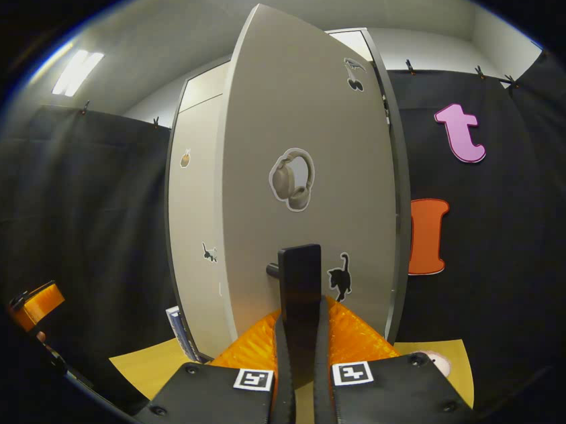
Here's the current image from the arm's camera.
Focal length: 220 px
[INFO] distance from camera to point (287, 107): 17.0 centimeters
[INFO] point (434, 186) camera distance: 65.0 centimeters
[INFO] depth reading for point (186, 268): 48.4 centimeters
[INFO] distance from point (434, 186) to point (135, 192): 160.9 centimeters
[INFO] true distance point (186, 268) to point (125, 153): 126.6 centimeters
[INFO] range to point (135, 192): 115.7 centimeters
[INFO] closest between point (125, 153) and point (198, 325): point (198, 325)
